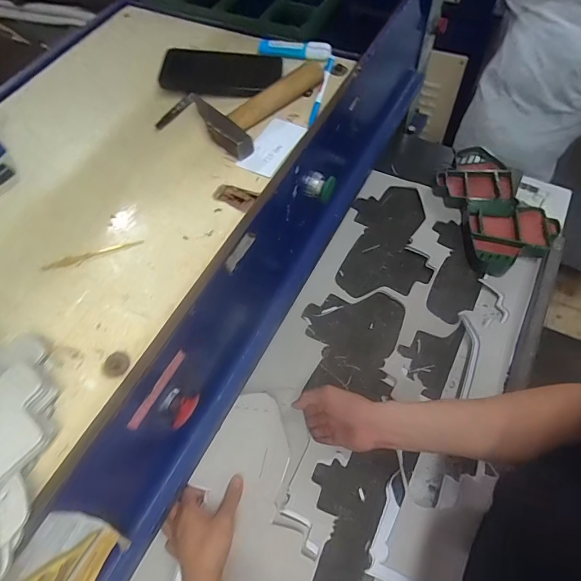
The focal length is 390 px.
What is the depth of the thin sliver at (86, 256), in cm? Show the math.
Edges: (41, 268), (142, 243)
Real size across the view ~ 11.0 cm
Size in pixels = sqrt((142 - 41)**2 + (268 - 243)**2) = 104 px
Distance from the camera = focal length * real size / size in pixels = 390 * 11.0 / 104 = 41.2 cm
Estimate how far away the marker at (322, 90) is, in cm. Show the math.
Edges: (332, 55), (309, 127)
Real size across the view ~ 9.9 cm
Size in pixels = sqrt((332 - 309)**2 + (127 - 55)**2) = 76 px
Distance from the camera = focal length * real size / size in pixels = 390 * 9.9 / 76 = 50.8 cm
